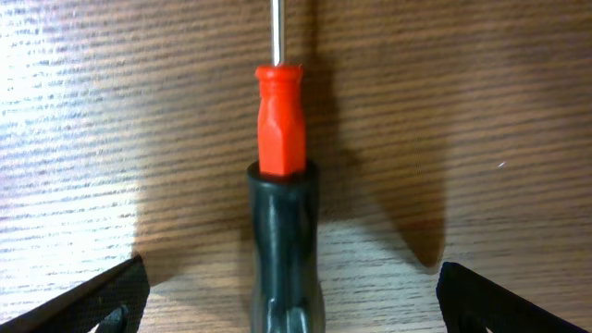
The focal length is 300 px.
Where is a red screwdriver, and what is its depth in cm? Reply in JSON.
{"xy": [287, 304], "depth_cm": 8.1}
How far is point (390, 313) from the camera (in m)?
0.110
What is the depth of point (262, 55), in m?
0.072
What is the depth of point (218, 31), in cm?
6.9
